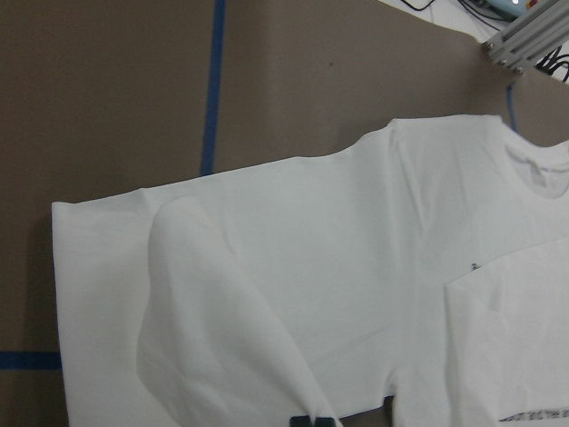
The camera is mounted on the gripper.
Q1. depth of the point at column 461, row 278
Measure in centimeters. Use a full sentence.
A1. Looking through the camera, the point at column 461, row 278 is about 43.1 centimeters away.

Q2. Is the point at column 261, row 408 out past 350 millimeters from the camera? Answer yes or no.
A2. no

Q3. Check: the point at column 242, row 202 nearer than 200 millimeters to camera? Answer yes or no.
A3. no

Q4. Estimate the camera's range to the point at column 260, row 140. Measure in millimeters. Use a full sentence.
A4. From the viewpoint of this photo, the point at column 260, row 140 is 387 millimeters away.

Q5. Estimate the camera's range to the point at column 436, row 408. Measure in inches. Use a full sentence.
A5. Measured from the camera, the point at column 436, row 408 is 15.0 inches away.

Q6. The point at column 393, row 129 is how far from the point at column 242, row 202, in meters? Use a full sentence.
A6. From the point at column 242, row 202 to the point at column 393, row 129 it is 0.203 meters.

